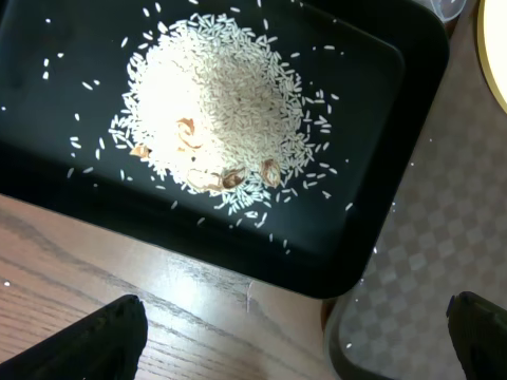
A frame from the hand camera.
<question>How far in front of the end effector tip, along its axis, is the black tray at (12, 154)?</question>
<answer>13 cm</answer>
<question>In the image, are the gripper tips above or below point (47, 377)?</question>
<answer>above</answer>
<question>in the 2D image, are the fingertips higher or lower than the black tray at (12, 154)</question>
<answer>lower</answer>
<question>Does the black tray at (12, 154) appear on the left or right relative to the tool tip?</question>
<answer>left</answer>
